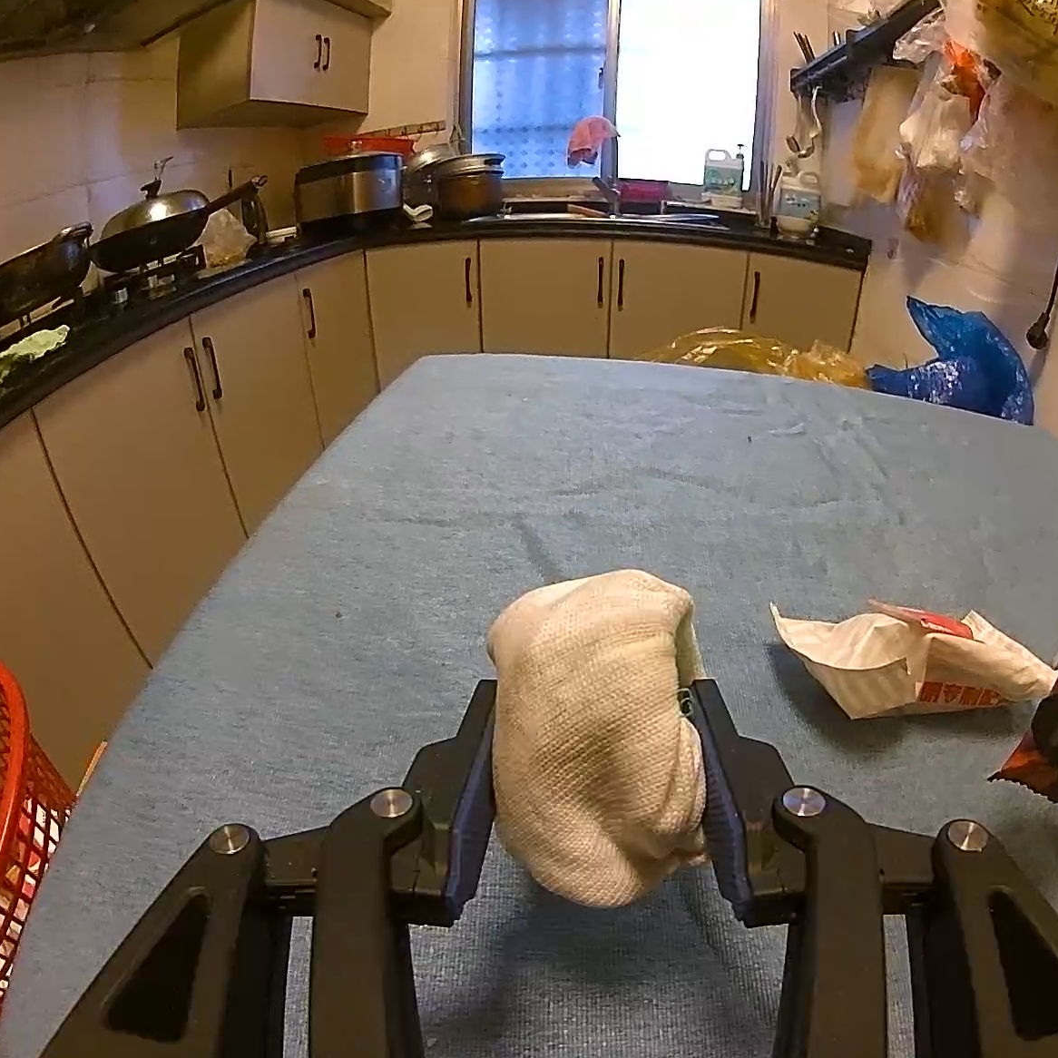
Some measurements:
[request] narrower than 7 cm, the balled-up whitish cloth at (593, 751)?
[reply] yes
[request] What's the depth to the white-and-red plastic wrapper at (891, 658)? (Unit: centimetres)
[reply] 17.1 cm
